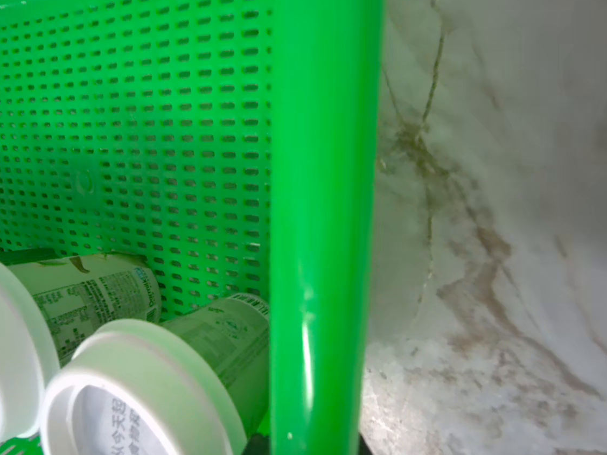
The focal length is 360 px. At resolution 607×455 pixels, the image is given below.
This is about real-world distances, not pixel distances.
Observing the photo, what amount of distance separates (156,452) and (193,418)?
2.1cm

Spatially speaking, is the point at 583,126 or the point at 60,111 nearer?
the point at 583,126

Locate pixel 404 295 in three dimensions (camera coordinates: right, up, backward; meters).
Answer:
(0.041, -0.026, -0.147)

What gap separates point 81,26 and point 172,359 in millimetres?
182

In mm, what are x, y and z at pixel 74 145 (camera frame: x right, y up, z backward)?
(-131, 43, -210)

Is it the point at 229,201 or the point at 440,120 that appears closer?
the point at 440,120

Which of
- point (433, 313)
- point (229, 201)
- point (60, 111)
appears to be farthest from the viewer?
point (60, 111)

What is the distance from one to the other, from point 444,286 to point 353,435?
0.306 feet

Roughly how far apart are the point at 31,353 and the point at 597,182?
0.655 feet

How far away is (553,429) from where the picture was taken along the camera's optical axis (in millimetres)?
129

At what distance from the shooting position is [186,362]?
10.3 centimetres

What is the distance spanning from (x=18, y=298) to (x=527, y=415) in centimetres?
19.3

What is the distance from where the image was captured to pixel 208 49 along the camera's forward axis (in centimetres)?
16.4

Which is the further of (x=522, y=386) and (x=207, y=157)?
(x=207, y=157)

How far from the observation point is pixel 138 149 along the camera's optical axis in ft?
0.623

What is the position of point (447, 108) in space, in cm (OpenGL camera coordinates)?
(5.1, 3.9, -13.0)

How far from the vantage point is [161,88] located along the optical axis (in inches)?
6.97

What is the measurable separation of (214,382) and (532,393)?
11.5cm

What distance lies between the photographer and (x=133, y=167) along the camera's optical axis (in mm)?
194

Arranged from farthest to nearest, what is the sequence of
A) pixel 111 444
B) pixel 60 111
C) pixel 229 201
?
1. pixel 60 111
2. pixel 229 201
3. pixel 111 444

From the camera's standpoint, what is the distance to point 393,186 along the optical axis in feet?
0.467

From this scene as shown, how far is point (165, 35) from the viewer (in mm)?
172

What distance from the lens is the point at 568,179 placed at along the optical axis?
11.8 centimetres
